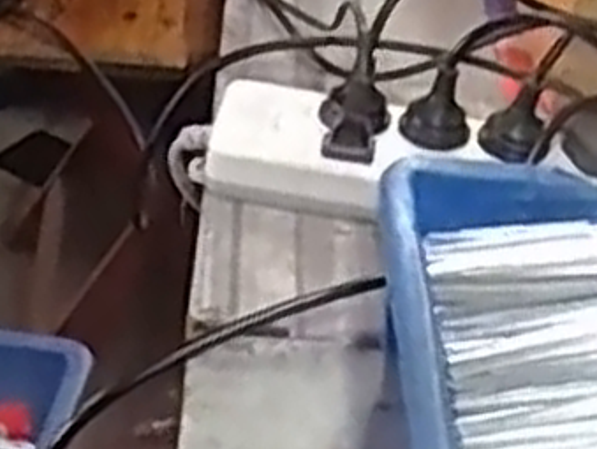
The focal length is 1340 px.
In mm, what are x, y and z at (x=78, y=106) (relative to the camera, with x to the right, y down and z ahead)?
(-287, -154, 1736)

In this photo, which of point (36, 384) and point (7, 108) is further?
point (7, 108)

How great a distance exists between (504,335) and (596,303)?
3.7 centimetres

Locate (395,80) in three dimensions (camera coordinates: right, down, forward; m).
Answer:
(0.054, -0.081, 0.745)

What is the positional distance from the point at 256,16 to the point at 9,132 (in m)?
0.980

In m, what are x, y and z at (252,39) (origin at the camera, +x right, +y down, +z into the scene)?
(-0.027, -0.110, 0.792)

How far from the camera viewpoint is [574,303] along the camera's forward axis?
0.514 meters

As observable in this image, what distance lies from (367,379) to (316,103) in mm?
172

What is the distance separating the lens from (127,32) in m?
0.974

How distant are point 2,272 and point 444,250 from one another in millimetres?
1078

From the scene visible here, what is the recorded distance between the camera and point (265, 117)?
2.193ft

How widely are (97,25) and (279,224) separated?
0.382 m

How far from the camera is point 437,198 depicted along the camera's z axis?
1.868 ft

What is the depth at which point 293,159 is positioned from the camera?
649mm

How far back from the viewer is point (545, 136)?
2.183ft

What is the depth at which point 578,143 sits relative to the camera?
661mm

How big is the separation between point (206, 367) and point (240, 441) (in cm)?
4.2

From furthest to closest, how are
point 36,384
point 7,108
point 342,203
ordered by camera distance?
1. point 7,108
2. point 36,384
3. point 342,203

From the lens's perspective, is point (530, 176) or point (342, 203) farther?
point (342, 203)

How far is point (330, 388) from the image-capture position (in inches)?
22.51

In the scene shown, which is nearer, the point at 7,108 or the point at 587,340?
the point at 587,340

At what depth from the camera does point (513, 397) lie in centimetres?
48.8

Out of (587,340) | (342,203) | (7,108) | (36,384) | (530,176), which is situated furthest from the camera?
(7,108)
